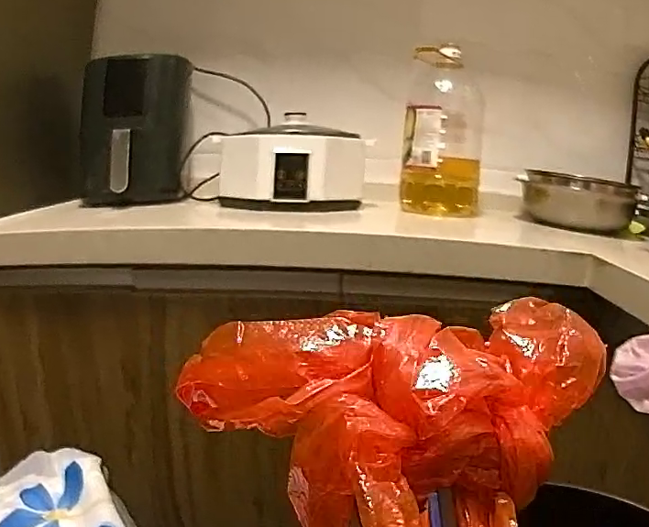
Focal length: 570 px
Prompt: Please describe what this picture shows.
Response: The picture shows a kitchen counter holding a dark appliance, a white lidded cooker, a bottle of yellow liquid and a metal vessel, with crumpled red-orange plastic in the foreground.

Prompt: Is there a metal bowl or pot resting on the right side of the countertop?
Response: Yes, there is.

Prompt: What depth would a depth sensor at the camera report for the surface at (244,355) in cm? No need to be exact.
Response: 13

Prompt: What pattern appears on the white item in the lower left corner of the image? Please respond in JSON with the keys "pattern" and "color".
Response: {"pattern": "floral", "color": "blue"}

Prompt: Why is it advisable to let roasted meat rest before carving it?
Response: Resting allows the juices to redistribute, so that less liquid is lost when the meat is cut.

